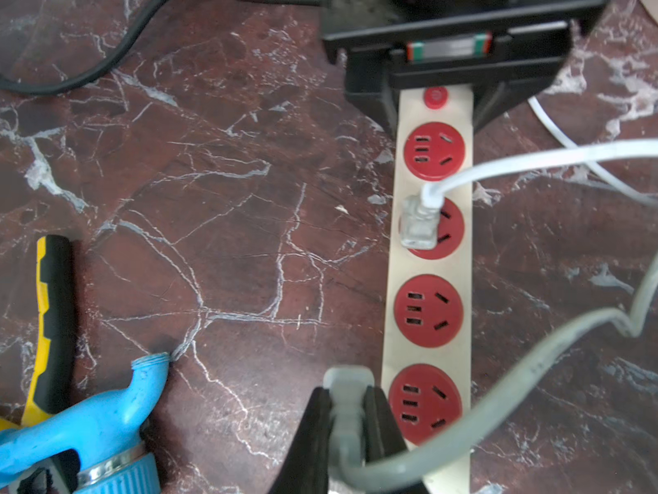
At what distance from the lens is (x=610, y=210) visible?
0.175 metres

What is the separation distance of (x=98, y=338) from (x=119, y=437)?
0.235 feet

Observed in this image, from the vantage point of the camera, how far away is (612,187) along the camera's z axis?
0.177 meters

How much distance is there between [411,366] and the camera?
0.144 metres

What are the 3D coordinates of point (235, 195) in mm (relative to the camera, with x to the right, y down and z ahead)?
(-70, -37, 215)

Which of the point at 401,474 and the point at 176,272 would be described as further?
the point at 176,272

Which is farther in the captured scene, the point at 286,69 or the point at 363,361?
the point at 286,69

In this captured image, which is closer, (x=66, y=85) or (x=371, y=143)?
(x=371, y=143)

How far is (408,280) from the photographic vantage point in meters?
0.153

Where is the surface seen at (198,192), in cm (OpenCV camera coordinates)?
(-9.9, -4.0, 22.0)

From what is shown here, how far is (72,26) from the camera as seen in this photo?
27.2 cm

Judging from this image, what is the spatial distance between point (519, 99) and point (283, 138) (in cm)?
15.7

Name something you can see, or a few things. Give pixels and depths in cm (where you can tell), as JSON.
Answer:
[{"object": "cream power strip", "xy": [428, 267], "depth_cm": 15.2}, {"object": "clear white plug", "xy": [418, 222]}, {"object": "empty end socket", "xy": [425, 404], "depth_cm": 13.8}, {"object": "blue spray nozzle", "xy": [86, 428], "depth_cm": 16.8}, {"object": "grey plug", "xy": [349, 380], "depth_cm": 9.5}]

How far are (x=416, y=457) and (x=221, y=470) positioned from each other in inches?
6.55

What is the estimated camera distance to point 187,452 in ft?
0.609

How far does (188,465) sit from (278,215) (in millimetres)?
161

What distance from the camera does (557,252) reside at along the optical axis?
0.574 ft

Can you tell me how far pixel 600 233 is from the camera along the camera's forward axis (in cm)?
17.3
